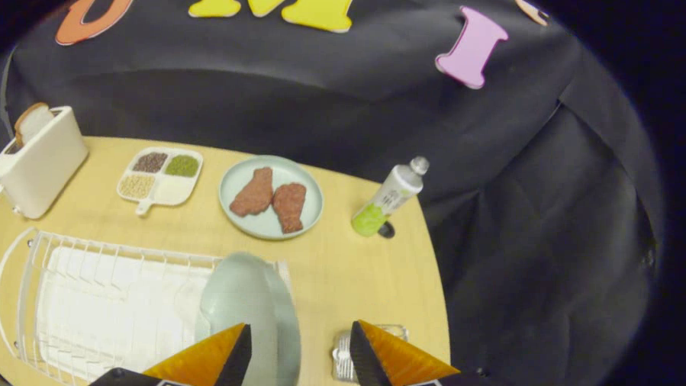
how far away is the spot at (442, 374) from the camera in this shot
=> 69 millimetres
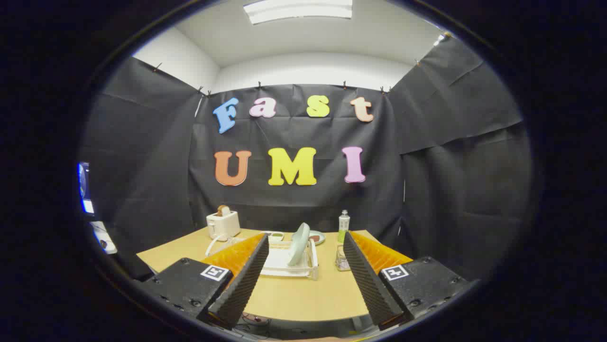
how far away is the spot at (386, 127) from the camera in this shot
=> 1143 millimetres
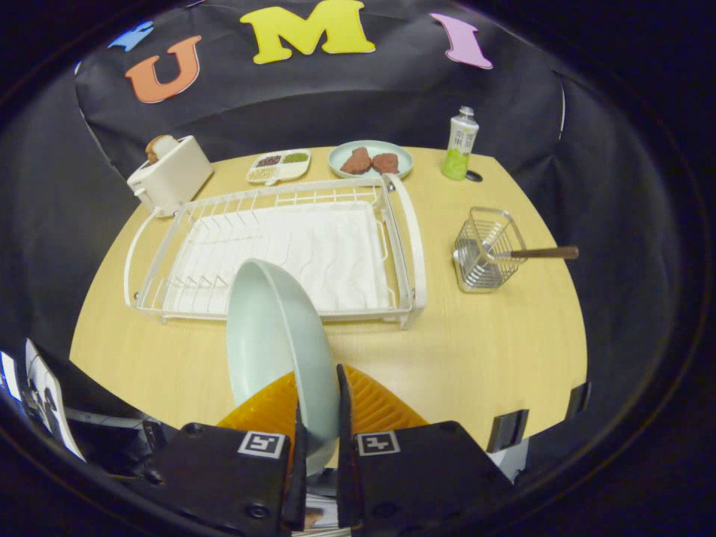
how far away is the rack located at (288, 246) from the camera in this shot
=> 388 millimetres
